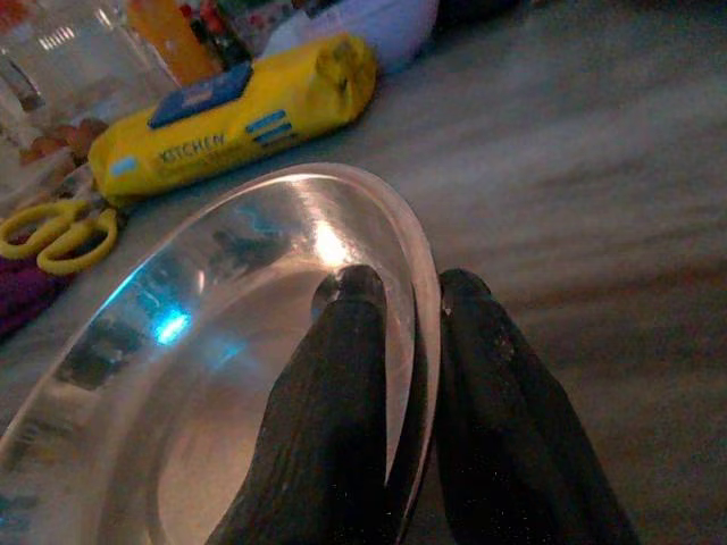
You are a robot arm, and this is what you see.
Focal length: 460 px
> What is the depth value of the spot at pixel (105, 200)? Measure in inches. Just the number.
15.5
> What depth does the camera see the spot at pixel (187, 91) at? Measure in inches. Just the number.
15.4
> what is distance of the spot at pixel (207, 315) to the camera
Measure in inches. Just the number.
7.5
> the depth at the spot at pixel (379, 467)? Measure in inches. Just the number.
2.5
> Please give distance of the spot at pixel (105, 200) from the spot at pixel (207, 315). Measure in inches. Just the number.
10.6
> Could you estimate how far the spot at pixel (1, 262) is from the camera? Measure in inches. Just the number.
12.5
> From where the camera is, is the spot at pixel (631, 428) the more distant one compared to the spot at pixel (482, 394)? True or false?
True
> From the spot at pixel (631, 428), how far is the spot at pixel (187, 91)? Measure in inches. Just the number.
15.8
